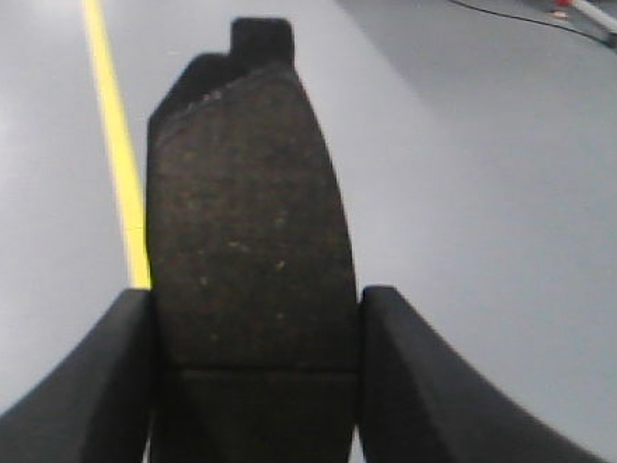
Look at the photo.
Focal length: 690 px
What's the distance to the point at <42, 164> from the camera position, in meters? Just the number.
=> 1.772
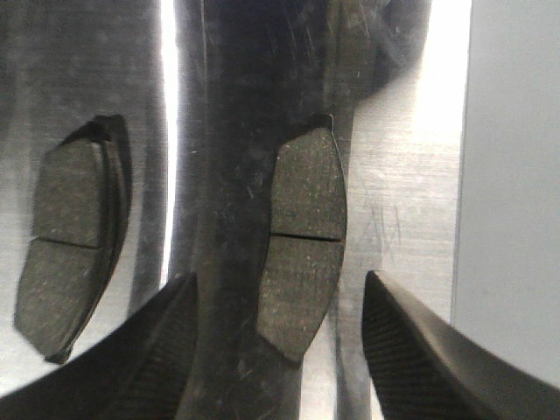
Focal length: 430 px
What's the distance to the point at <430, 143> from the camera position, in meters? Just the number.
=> 0.195
